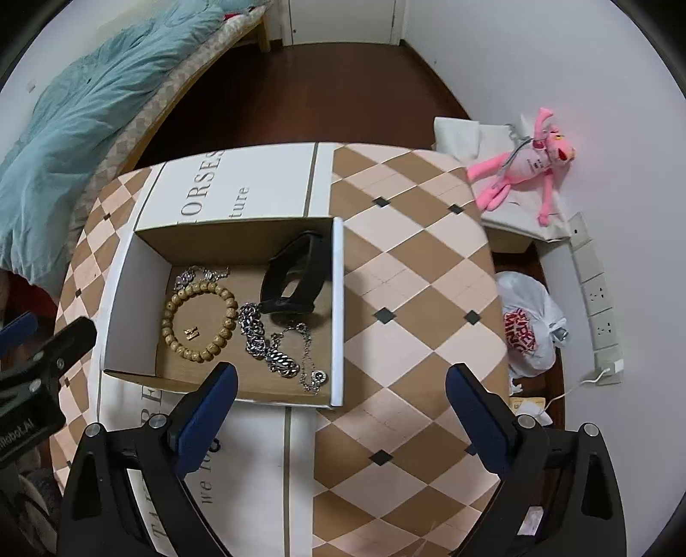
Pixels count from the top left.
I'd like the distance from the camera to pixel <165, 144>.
37.6 in.

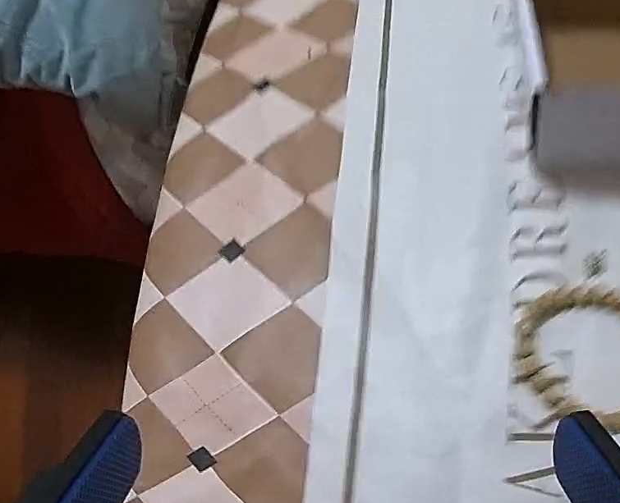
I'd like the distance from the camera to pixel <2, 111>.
16.6 in.

